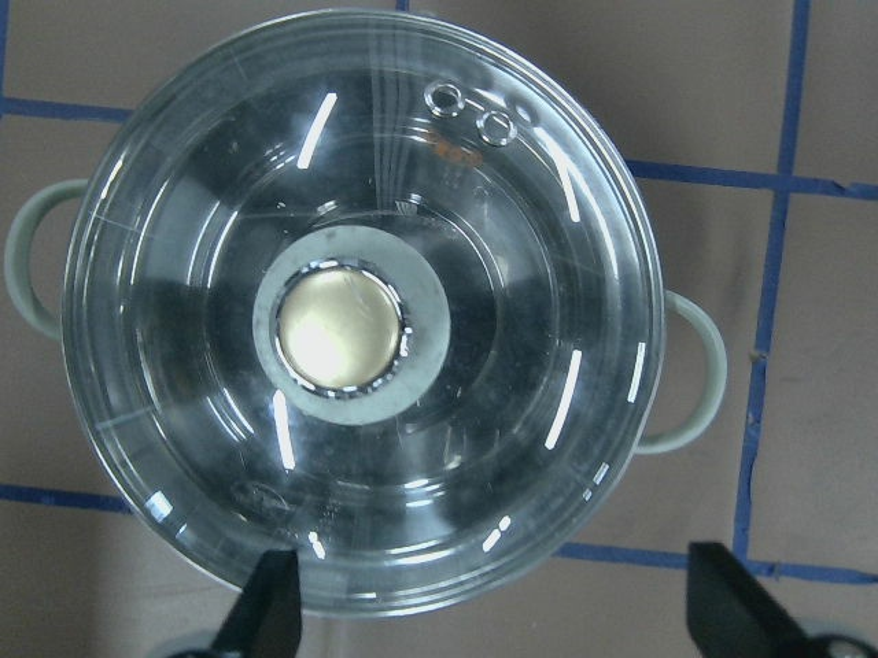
the lid @ x=364, y=335 lateral side vs the fingertips: left
TCP advance needed to reach the lid @ x=364, y=335 (m): 0.041
